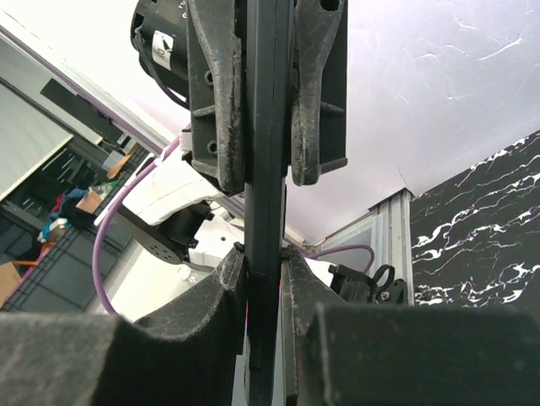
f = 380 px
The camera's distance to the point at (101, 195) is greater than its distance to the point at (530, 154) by 208.5 cm.
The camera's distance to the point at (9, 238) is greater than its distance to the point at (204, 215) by 184.6 cm.
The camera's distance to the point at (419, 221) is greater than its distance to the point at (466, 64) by 10.3 cm.
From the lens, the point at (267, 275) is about 11.9 cm away.
